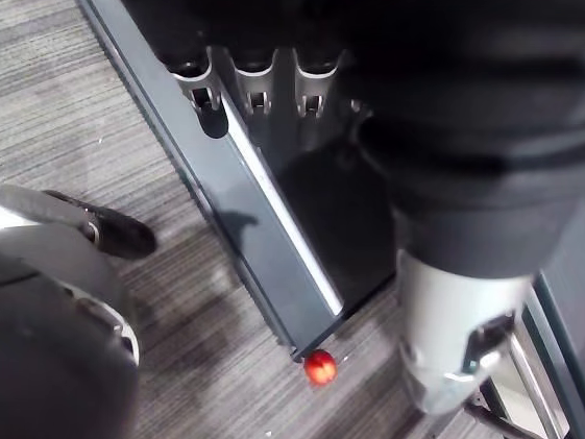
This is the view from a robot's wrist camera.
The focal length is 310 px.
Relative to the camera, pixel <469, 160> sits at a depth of 61 mm.
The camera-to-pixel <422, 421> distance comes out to 753 mm.
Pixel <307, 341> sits 495 mm from the camera.
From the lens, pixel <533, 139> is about 55 mm away.
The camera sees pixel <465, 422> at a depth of 802 mm.
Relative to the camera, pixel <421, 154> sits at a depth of 66 mm.
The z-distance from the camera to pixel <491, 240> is 70 mm.
